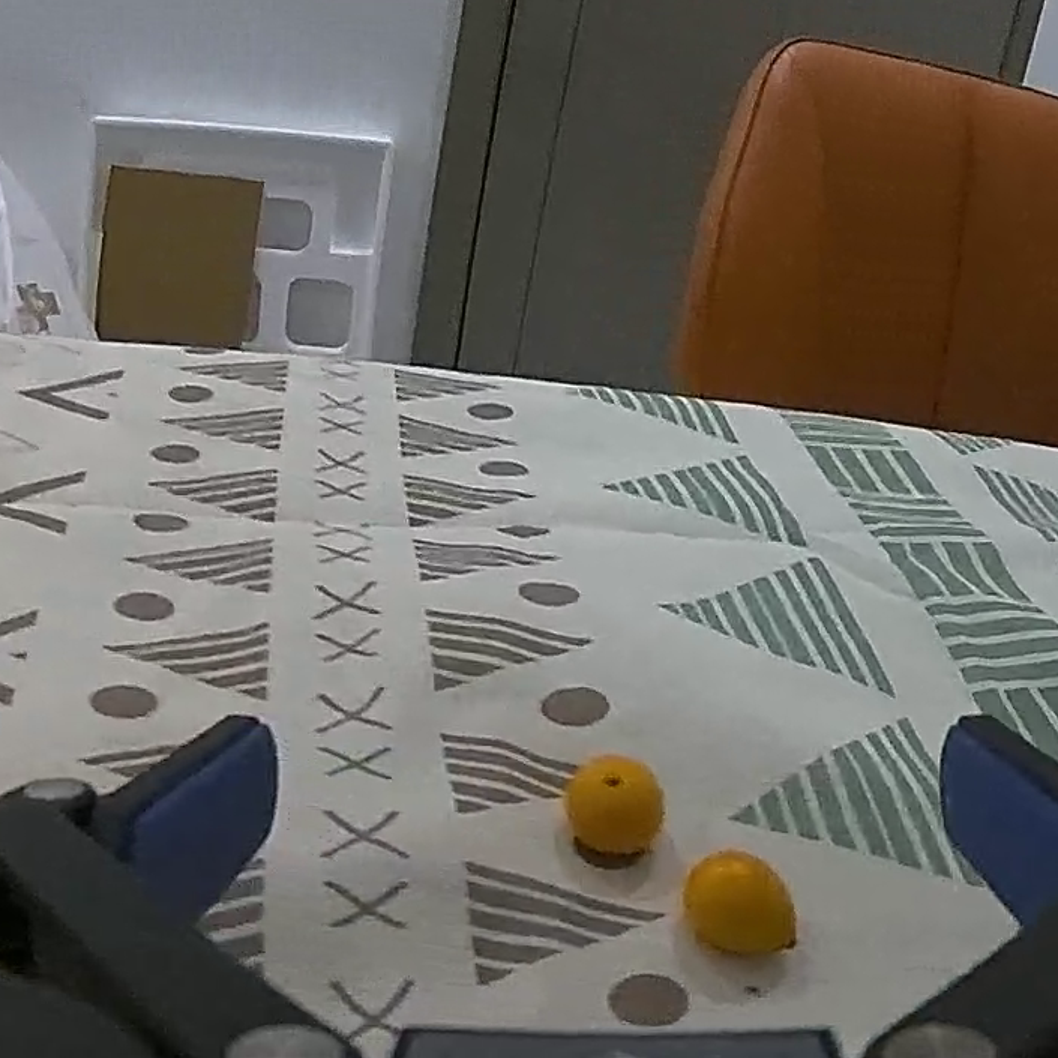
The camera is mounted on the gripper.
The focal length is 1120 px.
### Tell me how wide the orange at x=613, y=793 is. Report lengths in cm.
approx. 2.5 centimetres

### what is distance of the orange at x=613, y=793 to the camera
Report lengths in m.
approx. 0.266 metres

